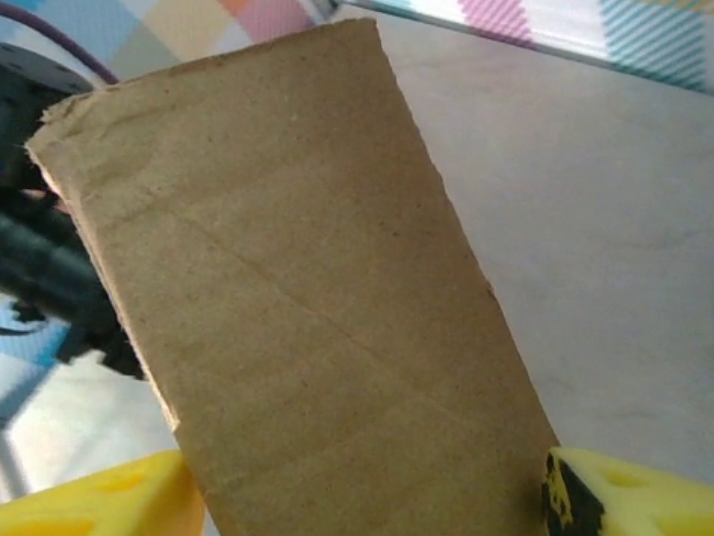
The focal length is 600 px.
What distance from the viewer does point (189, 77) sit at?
8.8 centimetres

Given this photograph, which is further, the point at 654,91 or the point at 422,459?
the point at 654,91

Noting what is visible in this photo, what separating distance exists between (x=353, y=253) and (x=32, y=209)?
0.293m

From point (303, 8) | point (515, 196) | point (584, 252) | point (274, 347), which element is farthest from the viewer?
point (303, 8)

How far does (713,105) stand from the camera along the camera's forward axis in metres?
0.475

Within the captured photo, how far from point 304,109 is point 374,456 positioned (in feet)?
0.179

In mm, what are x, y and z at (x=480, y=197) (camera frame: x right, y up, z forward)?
(114, 65, 549)

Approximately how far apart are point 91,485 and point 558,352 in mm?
421

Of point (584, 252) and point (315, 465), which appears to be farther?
point (584, 252)

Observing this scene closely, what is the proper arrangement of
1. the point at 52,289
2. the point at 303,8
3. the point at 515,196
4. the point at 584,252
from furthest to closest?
the point at 303,8 > the point at 515,196 > the point at 584,252 > the point at 52,289

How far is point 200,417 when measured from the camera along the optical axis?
8.2 cm

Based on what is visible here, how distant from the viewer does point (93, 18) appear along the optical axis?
656 mm

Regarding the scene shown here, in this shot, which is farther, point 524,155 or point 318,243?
point 524,155

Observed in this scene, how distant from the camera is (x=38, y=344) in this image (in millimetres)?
795

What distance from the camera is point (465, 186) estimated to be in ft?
1.842

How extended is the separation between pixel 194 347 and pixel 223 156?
28 mm

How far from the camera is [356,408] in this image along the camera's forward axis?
0.089m

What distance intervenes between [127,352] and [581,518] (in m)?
0.300

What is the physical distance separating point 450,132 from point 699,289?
0.279 meters

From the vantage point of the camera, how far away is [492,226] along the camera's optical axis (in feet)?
1.737

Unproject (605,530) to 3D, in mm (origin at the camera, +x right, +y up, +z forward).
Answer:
(30, -31, 71)

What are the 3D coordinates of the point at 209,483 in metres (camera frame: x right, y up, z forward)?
(-0.020, -0.029, 0.082)

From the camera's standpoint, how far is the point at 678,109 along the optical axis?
488 mm
